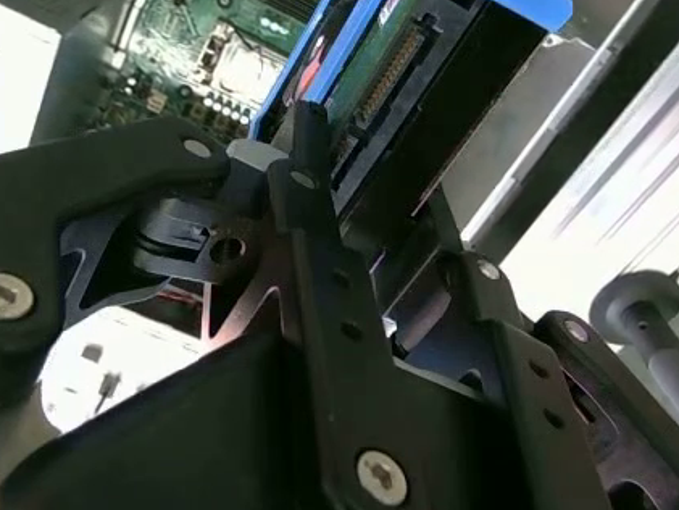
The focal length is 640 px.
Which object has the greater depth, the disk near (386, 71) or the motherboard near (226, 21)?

the motherboard

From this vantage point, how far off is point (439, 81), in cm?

12.5 centimeters

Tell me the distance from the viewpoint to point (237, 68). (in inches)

17.5 inches

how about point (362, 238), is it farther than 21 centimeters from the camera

nope

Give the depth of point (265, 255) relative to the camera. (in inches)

4.0 inches

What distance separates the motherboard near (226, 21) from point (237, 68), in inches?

1.3 inches

